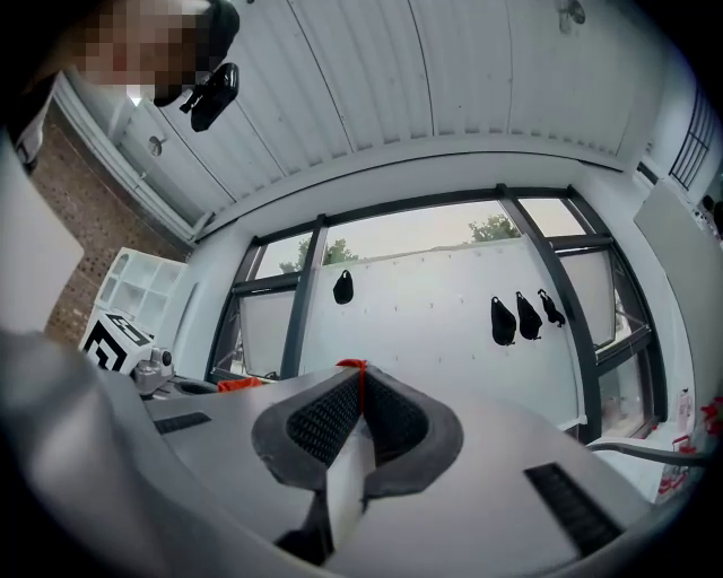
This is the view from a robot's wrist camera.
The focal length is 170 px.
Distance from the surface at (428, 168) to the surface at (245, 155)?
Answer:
Around 169 centimeters.
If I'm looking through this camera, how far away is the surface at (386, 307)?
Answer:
Around 101 centimeters.
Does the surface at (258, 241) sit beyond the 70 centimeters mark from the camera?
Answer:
Yes.
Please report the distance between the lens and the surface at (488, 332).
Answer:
I'd estimate 76 centimeters.
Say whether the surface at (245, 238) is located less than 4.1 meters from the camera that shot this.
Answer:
Yes.
